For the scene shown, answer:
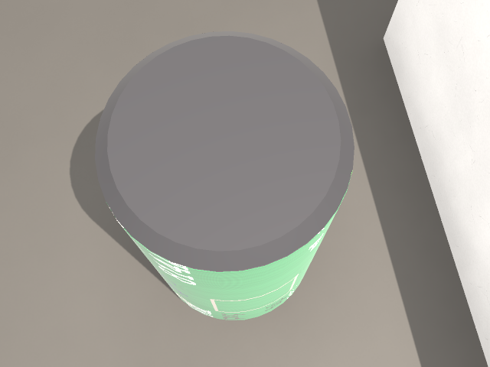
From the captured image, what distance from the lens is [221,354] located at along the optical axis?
247 mm

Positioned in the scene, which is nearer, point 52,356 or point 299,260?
point 299,260

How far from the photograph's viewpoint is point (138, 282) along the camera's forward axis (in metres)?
0.257

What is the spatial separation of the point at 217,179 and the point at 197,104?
2.1 centimetres

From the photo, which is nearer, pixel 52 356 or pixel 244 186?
pixel 244 186

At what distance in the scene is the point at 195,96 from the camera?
0.150m

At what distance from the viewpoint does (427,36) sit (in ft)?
0.795

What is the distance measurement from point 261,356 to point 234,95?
0.136 metres

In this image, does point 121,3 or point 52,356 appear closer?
point 52,356

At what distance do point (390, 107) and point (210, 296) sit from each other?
0.484 feet

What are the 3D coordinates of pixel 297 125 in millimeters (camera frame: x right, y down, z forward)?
(13, -15, 148)

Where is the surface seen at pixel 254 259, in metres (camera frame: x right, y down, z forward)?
(0.002, 0.018, 0.139)

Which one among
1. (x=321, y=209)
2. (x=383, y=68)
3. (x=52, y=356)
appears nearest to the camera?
(x=321, y=209)

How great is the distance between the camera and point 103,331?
251 mm

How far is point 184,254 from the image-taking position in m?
0.139

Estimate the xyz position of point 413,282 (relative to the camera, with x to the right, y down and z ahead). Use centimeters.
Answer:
(7.3, 4.3, 25.7)

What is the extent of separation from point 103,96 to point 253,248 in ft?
0.571

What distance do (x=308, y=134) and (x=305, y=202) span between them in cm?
1.8

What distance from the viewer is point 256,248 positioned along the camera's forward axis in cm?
13.8

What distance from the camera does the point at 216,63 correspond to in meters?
0.154

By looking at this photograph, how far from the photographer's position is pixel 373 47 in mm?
294

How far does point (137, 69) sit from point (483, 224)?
0.475ft

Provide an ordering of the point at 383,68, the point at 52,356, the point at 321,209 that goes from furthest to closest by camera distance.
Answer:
the point at 383,68, the point at 52,356, the point at 321,209
